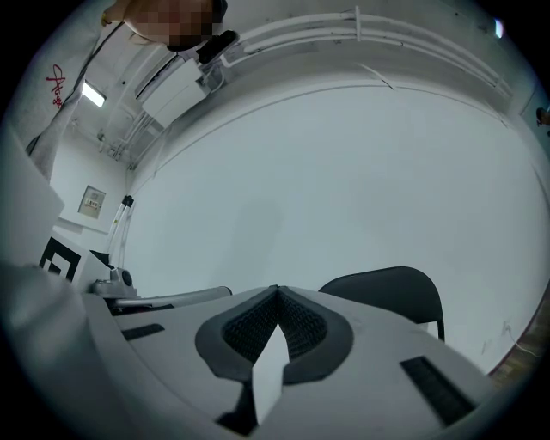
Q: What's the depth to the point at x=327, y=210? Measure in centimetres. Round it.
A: Approximately 43 centimetres.
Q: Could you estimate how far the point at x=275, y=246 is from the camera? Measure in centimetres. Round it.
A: Around 45 centimetres.
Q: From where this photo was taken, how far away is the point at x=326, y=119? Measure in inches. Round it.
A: 22 inches from the camera.
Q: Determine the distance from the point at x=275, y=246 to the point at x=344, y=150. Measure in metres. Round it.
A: roughly 0.48 metres
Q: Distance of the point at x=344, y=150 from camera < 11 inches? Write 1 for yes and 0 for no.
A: 0
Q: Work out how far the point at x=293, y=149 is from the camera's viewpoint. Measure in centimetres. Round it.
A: I'd say 55 centimetres.
